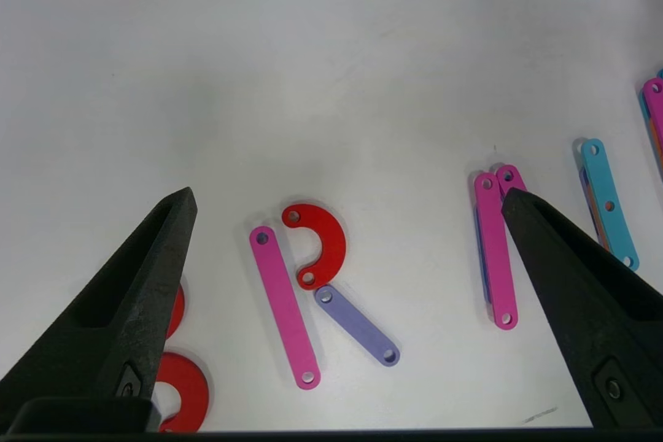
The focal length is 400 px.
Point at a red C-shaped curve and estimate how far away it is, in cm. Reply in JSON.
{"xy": [302, 215], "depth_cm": 31.6}
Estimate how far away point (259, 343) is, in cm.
31.4
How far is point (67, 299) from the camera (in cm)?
30.1
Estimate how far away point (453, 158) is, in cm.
33.4
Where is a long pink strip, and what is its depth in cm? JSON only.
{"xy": [487, 188], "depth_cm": 33.1}
